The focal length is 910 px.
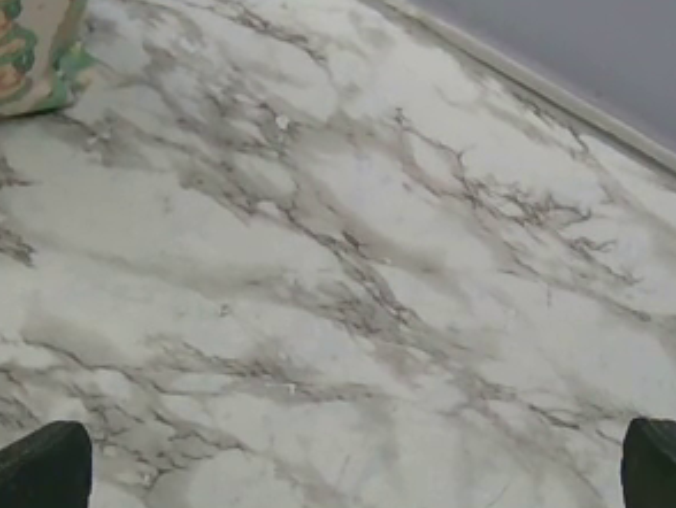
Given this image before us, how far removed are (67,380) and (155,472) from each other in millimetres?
66

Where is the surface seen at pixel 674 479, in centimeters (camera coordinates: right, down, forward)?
(4.6, 3.1, 11.8)

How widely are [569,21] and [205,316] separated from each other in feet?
1.141

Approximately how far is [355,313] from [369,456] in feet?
0.288

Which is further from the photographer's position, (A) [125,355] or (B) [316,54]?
(B) [316,54]

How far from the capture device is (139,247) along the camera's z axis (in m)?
0.513

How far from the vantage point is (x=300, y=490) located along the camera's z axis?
443mm

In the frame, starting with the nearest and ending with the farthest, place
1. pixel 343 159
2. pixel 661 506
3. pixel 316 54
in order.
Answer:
1. pixel 661 506
2. pixel 343 159
3. pixel 316 54

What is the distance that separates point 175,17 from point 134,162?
135 mm

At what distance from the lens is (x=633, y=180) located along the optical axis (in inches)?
24.88

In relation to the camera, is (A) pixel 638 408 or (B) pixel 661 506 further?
(A) pixel 638 408

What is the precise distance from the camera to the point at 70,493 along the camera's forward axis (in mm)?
140

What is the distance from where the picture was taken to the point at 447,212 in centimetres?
57.6

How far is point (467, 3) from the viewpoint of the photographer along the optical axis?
68.8 centimetres

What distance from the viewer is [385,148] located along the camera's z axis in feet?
1.966

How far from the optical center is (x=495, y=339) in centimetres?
52.4

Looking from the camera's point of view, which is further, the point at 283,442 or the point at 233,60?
the point at 233,60

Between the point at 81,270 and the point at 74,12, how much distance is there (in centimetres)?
13.8

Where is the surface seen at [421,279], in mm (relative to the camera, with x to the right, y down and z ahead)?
(50, 16, 539)

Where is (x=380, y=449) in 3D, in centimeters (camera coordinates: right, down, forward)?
(2.2, 10.2, 46.6)

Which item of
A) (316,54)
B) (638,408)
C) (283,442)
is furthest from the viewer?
(316,54)

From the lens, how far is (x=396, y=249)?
1.801ft

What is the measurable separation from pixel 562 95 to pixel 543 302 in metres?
0.194
